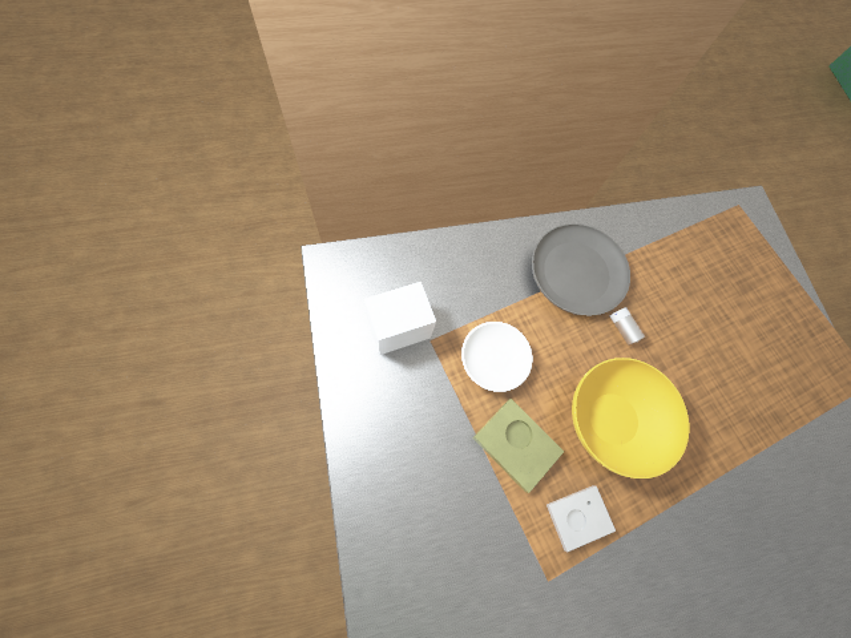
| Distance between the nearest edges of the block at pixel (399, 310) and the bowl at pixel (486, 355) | 4.5 cm |
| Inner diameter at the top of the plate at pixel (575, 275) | 14.8 cm |
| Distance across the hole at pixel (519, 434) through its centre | 3.6 cm |
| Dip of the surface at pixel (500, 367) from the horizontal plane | 1° |
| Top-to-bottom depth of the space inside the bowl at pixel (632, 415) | 4.6 cm |
